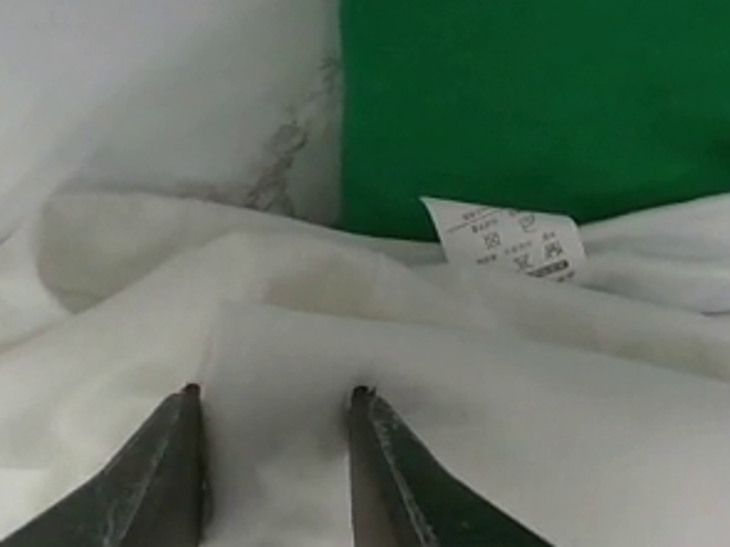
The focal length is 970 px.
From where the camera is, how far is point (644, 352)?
0.184m

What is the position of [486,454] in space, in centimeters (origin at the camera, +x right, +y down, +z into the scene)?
(2.0, 3.0, 16.2)

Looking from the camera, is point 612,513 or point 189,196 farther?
point 189,196

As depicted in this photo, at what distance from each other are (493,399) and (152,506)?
2.89 inches

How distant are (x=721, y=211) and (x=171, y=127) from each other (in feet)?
0.340

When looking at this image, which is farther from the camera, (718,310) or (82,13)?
(718,310)

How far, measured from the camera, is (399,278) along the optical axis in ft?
0.553

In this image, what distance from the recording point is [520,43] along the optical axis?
6.84 inches

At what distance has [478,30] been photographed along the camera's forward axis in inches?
6.79

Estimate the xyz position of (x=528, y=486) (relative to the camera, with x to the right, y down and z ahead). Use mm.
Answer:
(27, 36, 164)

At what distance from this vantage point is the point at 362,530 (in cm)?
13.9

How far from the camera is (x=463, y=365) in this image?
6.17 inches

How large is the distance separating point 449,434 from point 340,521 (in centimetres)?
2.4

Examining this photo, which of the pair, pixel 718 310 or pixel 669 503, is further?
pixel 718 310

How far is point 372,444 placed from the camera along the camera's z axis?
0.411 feet

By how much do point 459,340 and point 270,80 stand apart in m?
0.065

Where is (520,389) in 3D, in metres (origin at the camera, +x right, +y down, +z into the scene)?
(0.025, 0.019, 0.159)

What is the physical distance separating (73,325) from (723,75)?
0.124 metres

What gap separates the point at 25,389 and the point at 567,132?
4.22 inches

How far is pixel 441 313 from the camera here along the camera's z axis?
0.170 meters

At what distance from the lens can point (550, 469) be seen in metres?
0.164
